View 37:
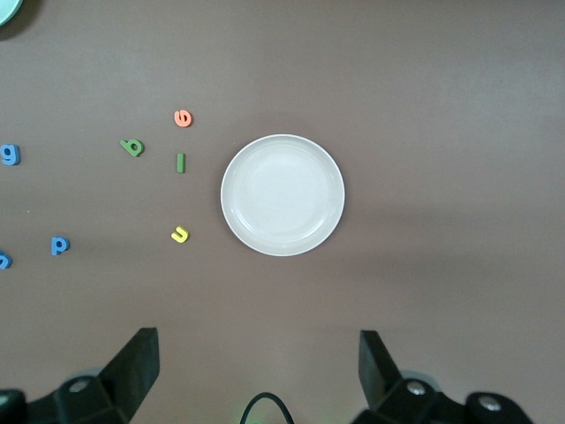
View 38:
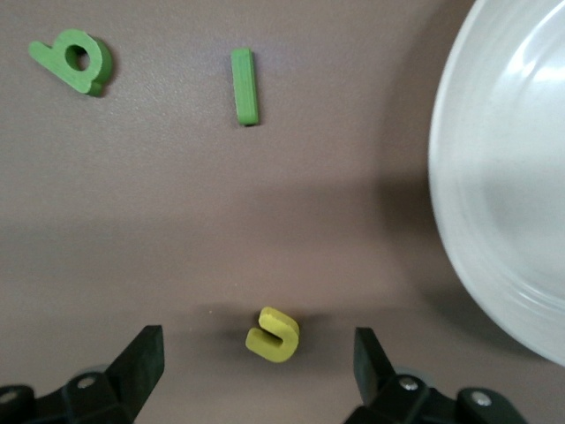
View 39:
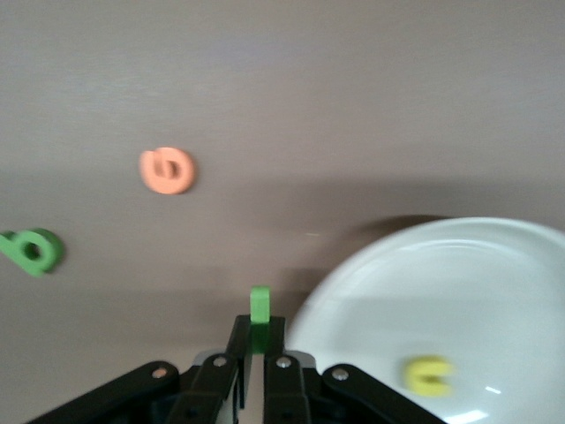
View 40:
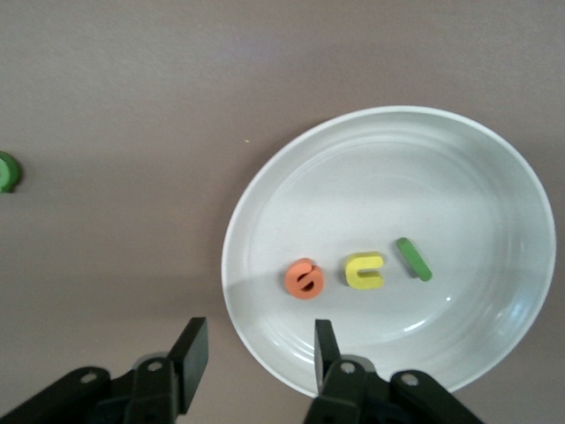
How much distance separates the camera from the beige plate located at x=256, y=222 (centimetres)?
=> 20.9 cm
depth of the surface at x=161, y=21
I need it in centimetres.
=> 19.1 cm
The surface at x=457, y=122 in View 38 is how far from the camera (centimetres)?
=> 14.0 cm
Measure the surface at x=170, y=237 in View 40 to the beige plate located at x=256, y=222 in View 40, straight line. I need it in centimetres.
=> 6.3 cm
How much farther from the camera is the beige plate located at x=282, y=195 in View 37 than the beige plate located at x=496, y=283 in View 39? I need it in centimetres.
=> 37.3 cm
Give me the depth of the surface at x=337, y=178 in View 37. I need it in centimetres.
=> 54.5 cm
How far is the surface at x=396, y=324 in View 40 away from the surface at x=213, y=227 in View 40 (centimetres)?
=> 14.4 cm
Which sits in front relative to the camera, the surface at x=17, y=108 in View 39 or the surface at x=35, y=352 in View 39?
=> the surface at x=17, y=108 in View 39
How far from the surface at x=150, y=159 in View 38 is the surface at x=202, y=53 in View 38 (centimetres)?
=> 5.6 cm
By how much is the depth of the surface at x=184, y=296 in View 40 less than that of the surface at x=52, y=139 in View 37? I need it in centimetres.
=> 30.9 cm
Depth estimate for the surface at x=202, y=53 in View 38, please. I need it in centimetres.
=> 15.5 cm
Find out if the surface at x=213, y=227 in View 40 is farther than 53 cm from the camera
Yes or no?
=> no
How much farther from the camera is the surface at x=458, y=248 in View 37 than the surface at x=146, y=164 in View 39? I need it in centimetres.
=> 41.2 cm
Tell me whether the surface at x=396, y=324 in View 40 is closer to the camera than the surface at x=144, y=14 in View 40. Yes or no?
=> no
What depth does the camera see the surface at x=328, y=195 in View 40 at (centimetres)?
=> 21.3 cm
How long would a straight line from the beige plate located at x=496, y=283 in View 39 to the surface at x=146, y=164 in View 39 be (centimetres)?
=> 20.8 cm
